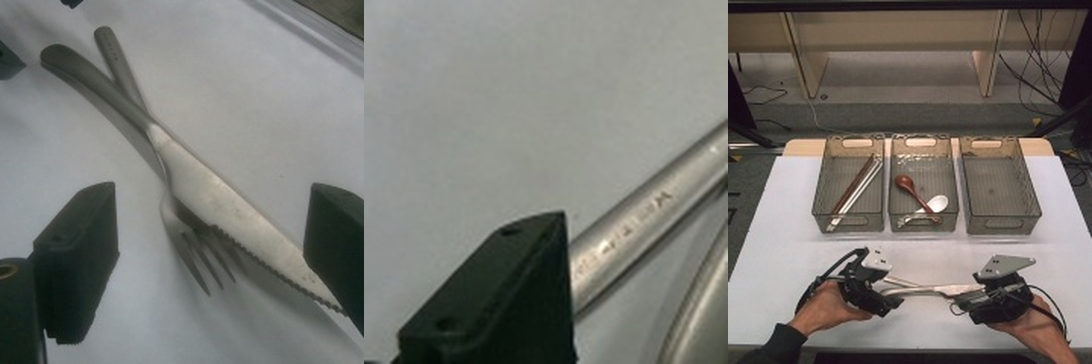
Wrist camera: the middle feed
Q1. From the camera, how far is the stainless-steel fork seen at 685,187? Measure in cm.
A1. Maybe 13.9 centimetres.

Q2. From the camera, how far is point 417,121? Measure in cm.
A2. Maybe 15.7 centimetres.

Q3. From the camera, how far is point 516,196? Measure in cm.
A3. Maybe 14.6 centimetres.

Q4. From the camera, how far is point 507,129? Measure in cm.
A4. Maybe 15.3 centimetres.

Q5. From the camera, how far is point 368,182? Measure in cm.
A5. Maybe 15.3 centimetres.

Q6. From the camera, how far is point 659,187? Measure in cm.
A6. Maybe 14.0 centimetres.

